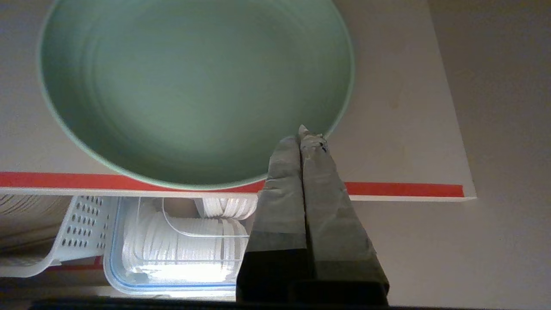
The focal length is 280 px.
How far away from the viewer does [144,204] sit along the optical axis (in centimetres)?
36.7

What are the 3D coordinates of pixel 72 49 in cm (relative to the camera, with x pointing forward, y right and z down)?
(18.2, -13.6, -7.2)

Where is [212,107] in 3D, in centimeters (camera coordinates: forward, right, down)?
(19.1, -4.5, -3.5)

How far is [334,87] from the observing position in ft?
0.64

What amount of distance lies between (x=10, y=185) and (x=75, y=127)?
0.175 feet

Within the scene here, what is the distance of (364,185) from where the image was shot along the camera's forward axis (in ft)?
0.62

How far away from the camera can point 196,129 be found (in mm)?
184

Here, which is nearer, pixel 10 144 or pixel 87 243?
pixel 10 144

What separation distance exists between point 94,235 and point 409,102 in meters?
0.49

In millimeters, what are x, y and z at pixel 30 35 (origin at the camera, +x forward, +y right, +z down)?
(193, -174, -87)

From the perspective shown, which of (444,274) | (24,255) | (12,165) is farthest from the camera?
(24,255)

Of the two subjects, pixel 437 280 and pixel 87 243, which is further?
pixel 87 243

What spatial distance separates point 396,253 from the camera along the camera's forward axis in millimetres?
274

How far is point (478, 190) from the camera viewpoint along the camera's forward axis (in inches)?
7.64

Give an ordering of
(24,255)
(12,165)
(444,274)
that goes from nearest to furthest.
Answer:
(12,165), (444,274), (24,255)

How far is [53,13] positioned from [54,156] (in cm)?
9.5

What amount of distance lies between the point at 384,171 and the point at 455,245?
0.269 ft

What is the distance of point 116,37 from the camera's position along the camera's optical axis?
19.9 centimetres

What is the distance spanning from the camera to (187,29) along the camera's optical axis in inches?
8.29

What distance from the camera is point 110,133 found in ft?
0.56

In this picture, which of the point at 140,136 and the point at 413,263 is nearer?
the point at 140,136

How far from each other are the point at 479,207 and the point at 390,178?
6.6 cm

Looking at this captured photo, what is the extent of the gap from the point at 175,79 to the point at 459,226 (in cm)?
23.4
